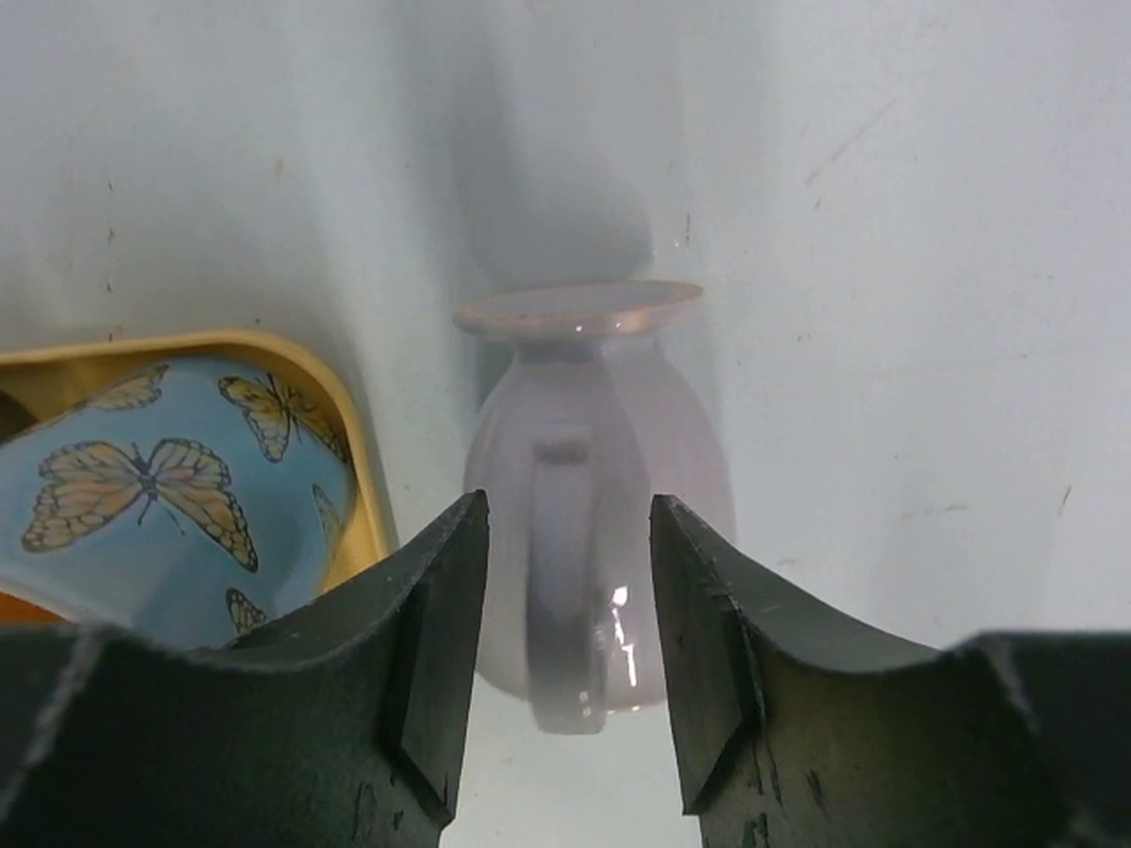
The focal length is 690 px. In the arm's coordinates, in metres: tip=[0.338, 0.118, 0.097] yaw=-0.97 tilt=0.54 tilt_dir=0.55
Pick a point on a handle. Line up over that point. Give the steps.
Handle: at (562, 626)
Going straight down, the gripper lands at: (567, 507)
Gap right in the picture ~ -0.001 m
Gap up in the picture ~ -0.022 m
Picture right, in the arm's axes = (cos(yaw), sin(yaw)) = (cos(-0.97), sin(-0.97)) = (0.565, -0.825)
Picture up, in the arm's axes = (-sin(yaw), cos(yaw)) = (0.825, 0.565)
Move = gap right * picture right + gap up * picture up = -0.001 * (0.565, -0.825) + (-0.022) * (0.825, 0.565) = (-0.019, -0.012) m
Target = tip + move = (0.338, 0.118) + (-0.019, -0.012) = (0.319, 0.106) m
Length of the move = sqrt((-0.019)**2 + (-0.012)**2) = 0.022 m
Lined up to begin with (within 0.02 m)? 0.022 >= 0.02, so no
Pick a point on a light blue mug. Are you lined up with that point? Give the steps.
Light blue mug: at (174, 507)
Going straight down, the gripper lands at: (567, 507)
Gap right in the picture ~ -0.080 m
Gap up in the picture ~ 0.006 m
Picture right, in the arm's axes = (cos(yaw), sin(yaw)) = (cos(-0.97), sin(-0.97)) = (0.565, -0.825)
Picture up, in the arm's axes = (-sin(yaw), cos(yaw)) = (0.825, 0.565)
Move = gap right * picture right + gap up * picture up = -0.080 * (0.565, -0.825) + 0.006 * (0.825, 0.565) = (-0.040, 0.069) m
Target = tip + move = (0.338, 0.118) + (-0.040, 0.069) = (0.298, 0.187) m
Length of the move = sqrt((-0.040)**2 + 0.069**2) = 0.080 m
Lined up (within 0.02 m)? 0.080 >= 0.02, so no
